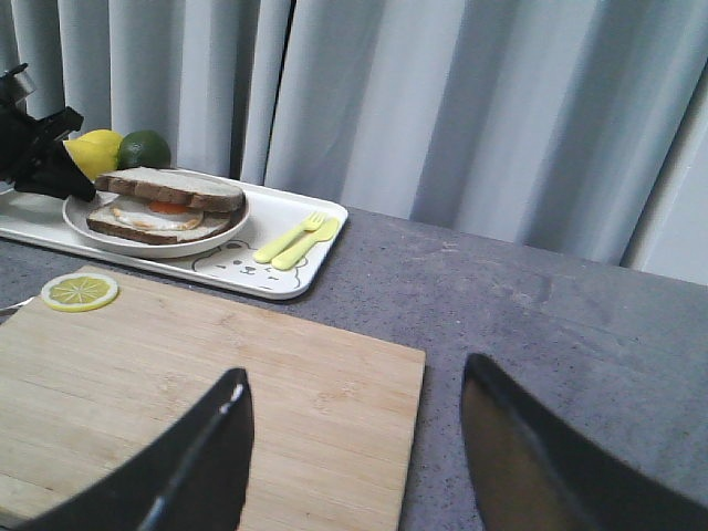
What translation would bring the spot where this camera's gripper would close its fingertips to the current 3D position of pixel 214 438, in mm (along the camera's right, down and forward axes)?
(-24, -3, -32)

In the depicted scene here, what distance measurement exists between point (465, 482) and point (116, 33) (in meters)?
0.731

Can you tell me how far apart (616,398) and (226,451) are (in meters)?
0.479

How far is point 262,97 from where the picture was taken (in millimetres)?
759

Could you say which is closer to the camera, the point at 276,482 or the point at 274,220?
the point at 276,482

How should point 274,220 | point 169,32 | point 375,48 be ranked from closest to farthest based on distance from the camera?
point 274,220 < point 375,48 < point 169,32

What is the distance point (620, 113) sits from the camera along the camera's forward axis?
0.715m

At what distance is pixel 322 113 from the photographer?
0.779 m

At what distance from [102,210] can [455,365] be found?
1.330 feet

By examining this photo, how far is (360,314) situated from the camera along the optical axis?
0.540 meters

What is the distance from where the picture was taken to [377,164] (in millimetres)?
801

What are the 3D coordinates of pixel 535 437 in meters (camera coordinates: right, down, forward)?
(0.027, 0.027, 0.080)

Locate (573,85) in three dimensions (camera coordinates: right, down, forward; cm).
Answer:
(27.7, -20.7, 68.1)

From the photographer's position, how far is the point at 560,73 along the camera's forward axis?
0.684 m

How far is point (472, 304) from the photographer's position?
0.595m

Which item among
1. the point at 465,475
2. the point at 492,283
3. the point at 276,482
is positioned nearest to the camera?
the point at 276,482

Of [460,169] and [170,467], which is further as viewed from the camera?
[460,169]

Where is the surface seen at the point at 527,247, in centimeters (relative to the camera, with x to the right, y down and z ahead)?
(24.8, -0.8, 76.7)

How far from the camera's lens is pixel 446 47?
69.0 centimetres

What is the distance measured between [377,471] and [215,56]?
1.978 ft

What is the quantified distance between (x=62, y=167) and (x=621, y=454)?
0.594 meters

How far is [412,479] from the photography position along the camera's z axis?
0.366 meters

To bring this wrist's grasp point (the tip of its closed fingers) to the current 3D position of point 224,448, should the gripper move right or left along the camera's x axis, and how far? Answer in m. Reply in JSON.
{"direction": "left", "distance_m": 0.023}

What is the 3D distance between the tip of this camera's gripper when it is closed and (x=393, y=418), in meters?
0.292

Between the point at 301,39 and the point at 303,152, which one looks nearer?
the point at 301,39

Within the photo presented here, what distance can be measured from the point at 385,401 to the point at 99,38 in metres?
0.714

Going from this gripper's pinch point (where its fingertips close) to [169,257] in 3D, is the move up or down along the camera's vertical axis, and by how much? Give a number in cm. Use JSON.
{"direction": "up", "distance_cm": 2.7}
